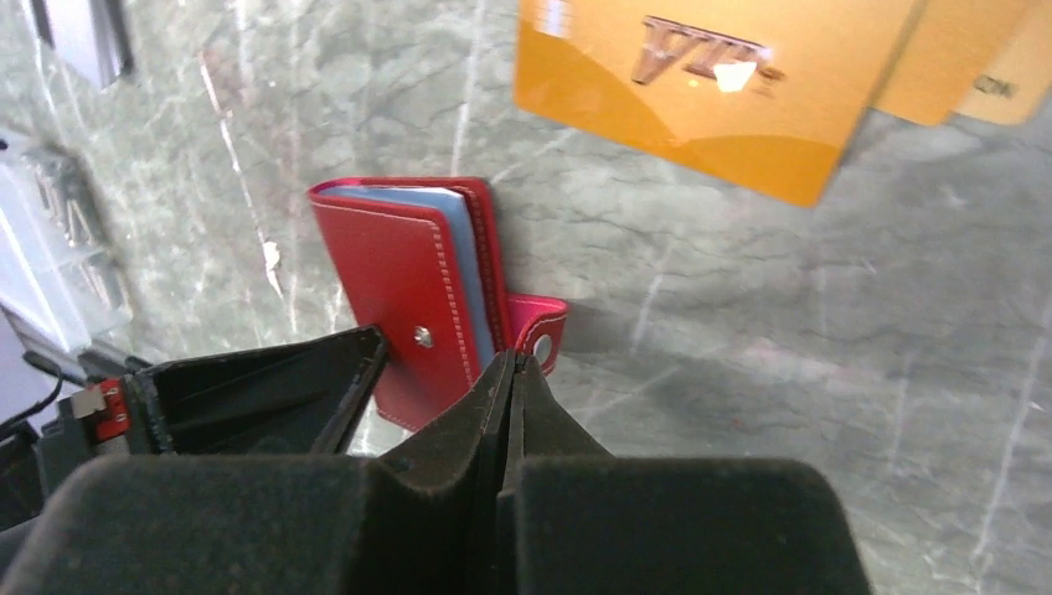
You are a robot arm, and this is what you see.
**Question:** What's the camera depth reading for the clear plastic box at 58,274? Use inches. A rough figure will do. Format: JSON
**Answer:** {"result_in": 13}

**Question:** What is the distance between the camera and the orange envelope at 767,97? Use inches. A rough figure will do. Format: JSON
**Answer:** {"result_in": 5}

